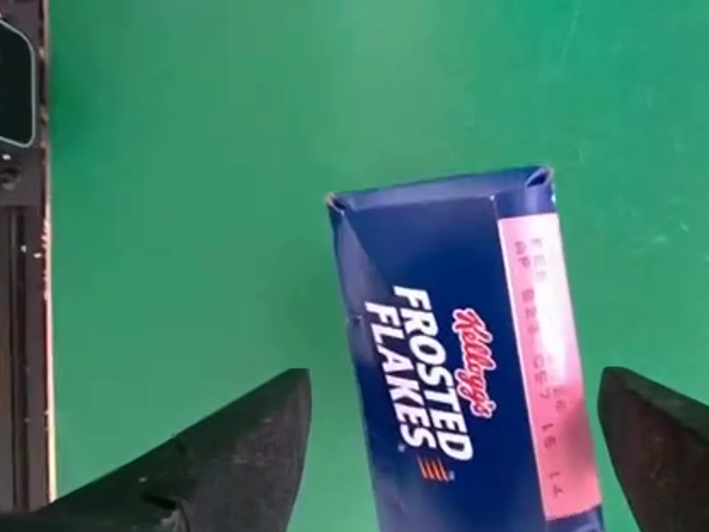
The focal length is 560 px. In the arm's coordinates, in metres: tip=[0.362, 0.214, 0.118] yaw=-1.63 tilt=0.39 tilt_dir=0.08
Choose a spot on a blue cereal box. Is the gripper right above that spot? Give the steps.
Blue cereal box: pixel (462, 340)
Spot straight below the gripper: (472, 399)
Offset right in the picture ≈ -0.002 m
Offset up in the picture ≈ 0.012 m
Picture right, in the arm's axes = (cos(yaw), sin(yaw)) = (cos(-1.63), sin(-1.63)) = (-0.059, -0.998)
Picture up, in the arm's axes = (-sin(yaw), cos(yaw)) = (0.998, -0.059)
Move = offset right × picture right + offset up × picture up = -0.002 × (-0.059, -0.998) + 0.012 × (0.998, -0.059) = (0.012, 0.001) m
New position = tip + move = (0.362, 0.214) + (0.012, 0.001) = (0.374, 0.215) m
Length of the move = √(0.012² + 0.001²) = 0.012 m
Lined up (within 0.02 m)? 0.012 < 0.02, so yes
